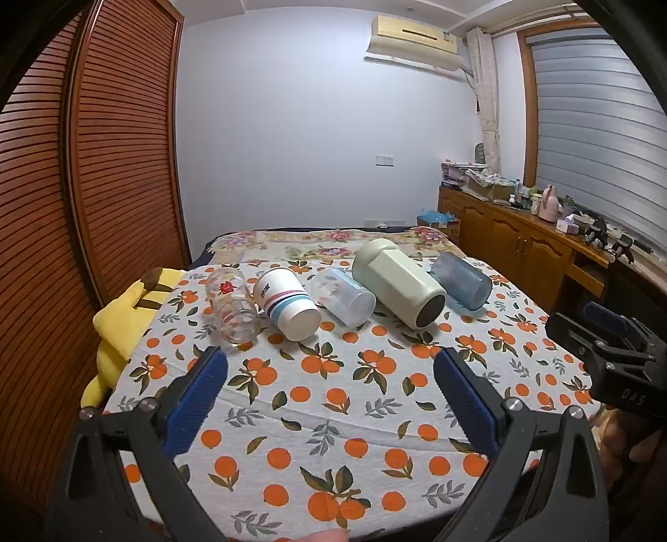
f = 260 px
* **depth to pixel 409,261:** 0.36 m
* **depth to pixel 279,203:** 2.16 m
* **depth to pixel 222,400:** 0.22 m
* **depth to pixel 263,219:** 2.21 m
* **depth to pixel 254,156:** 1.94 m
